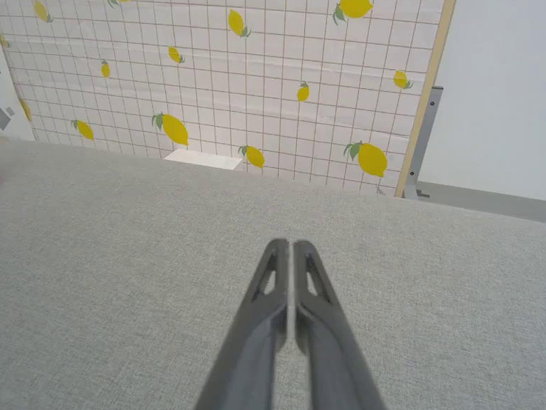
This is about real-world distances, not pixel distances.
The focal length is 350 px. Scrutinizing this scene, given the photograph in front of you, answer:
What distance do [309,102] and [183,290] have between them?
0.72 m

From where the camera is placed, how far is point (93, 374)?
0.24 metres

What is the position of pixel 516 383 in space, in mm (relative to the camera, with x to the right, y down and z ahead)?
(171, 125, 235)

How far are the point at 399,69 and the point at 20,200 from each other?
0.78m

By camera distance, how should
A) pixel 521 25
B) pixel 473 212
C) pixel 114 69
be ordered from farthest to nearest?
pixel 114 69 > pixel 521 25 > pixel 473 212

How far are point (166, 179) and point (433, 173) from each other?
895 mm

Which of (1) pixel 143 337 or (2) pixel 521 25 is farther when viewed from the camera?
(2) pixel 521 25

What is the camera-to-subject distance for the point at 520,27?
2.788ft

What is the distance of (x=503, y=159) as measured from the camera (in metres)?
1.01

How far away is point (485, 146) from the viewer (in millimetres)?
1009

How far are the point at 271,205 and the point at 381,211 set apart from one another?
0.434 feet

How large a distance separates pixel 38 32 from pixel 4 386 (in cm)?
112.9

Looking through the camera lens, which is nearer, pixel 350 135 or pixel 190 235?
pixel 190 235

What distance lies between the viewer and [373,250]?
13.84 inches

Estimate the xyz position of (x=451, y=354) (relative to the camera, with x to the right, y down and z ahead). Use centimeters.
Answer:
(13.2, 11.1, 25.2)

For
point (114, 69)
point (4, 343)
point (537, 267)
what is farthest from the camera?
point (114, 69)

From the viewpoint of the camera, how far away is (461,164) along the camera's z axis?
1052 millimetres

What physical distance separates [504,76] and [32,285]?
1096 millimetres

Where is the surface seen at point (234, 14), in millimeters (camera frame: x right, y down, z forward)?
(-90, -457, 858)

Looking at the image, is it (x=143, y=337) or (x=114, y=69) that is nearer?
(x=143, y=337)

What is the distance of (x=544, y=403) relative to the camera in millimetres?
223

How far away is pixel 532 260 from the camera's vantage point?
0.35 m

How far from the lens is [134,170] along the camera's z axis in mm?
497
